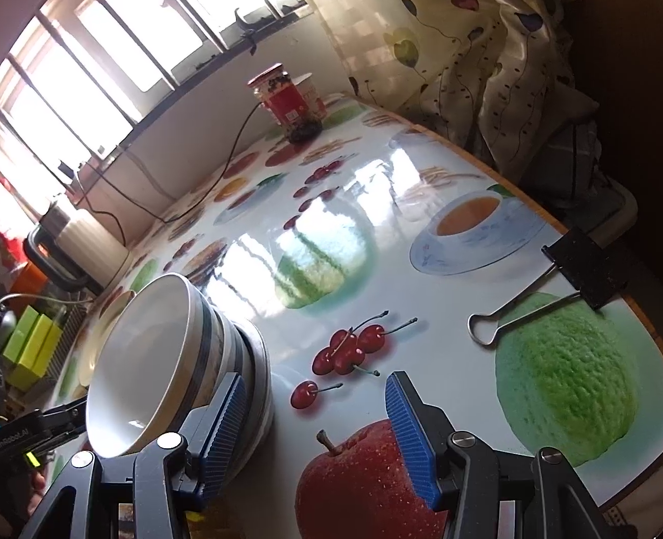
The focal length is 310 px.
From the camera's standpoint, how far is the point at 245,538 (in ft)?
0.397

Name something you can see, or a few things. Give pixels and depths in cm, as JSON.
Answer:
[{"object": "black binder clip", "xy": [568, 277], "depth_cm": 13.5}]

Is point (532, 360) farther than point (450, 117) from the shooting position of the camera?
No

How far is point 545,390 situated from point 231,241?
1.135 ft

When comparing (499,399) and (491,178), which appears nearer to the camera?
(499,399)

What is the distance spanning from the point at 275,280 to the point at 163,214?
0.613m

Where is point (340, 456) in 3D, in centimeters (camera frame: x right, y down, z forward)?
(0.6, 9.3, 13.7)

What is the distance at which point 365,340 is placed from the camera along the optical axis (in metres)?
0.180

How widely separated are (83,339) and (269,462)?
0.574 metres

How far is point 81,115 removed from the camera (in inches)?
21.05

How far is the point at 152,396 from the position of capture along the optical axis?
15.5 centimetres

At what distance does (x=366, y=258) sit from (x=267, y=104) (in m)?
0.354

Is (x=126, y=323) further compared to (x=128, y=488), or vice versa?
(x=126, y=323)

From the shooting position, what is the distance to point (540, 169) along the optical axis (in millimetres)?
481

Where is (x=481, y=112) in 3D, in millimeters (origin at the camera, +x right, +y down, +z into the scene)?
(249, -262, 429)

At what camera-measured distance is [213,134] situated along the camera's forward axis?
650 mm

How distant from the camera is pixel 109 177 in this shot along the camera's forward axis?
25.12 inches

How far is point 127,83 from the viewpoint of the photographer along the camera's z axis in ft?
1.872
